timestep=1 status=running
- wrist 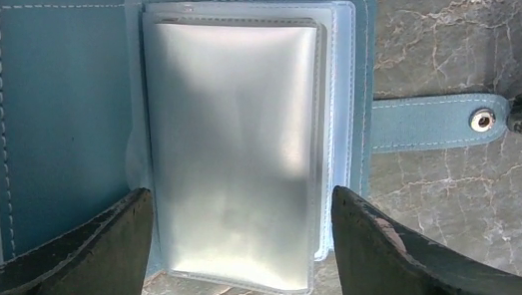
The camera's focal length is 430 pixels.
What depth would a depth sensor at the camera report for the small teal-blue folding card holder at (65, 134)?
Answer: 101 mm.
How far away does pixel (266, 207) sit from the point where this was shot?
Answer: 145 mm.
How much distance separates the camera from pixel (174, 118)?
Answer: 140 mm.
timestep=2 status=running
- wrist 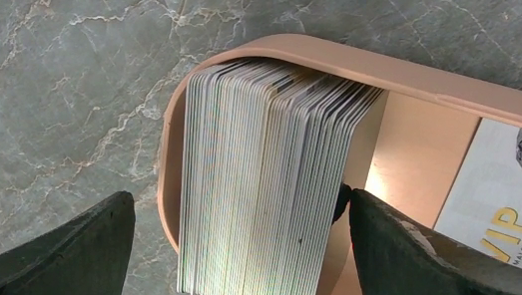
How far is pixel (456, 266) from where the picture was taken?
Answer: 82 mm.
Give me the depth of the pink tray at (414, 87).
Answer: 123 mm.
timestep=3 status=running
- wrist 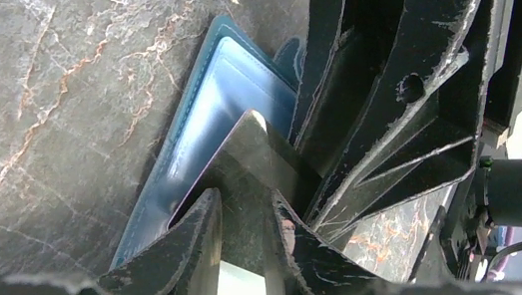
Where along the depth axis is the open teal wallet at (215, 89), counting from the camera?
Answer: 166 mm.
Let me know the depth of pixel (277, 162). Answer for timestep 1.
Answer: 140 mm.
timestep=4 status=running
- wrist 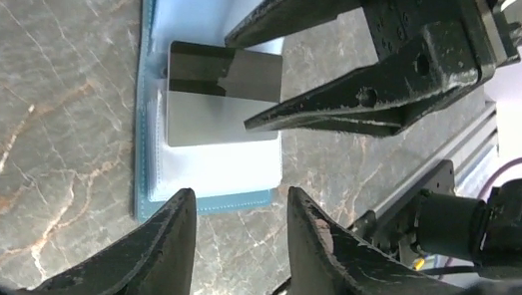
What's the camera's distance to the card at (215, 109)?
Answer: 239 mm.
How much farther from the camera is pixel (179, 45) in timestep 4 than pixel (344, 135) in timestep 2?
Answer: 107 mm.
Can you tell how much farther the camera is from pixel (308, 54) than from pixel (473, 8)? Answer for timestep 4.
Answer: 184 mm.
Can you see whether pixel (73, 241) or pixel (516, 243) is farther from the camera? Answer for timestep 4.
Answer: Pixel (516, 243).
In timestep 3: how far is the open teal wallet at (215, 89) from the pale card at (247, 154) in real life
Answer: 30 mm.
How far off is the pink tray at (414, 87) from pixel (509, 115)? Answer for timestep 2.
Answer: 25 mm.
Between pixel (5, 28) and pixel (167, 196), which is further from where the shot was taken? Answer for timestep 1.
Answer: Pixel (167, 196).
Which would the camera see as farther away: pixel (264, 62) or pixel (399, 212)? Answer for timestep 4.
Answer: Pixel (399, 212).
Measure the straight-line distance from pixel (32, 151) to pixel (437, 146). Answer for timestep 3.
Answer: 140 mm.
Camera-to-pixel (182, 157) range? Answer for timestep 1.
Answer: 143 mm.
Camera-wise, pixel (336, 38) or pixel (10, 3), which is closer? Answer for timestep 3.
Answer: Pixel (10, 3).
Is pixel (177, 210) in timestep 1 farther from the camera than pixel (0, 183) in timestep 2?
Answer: No.
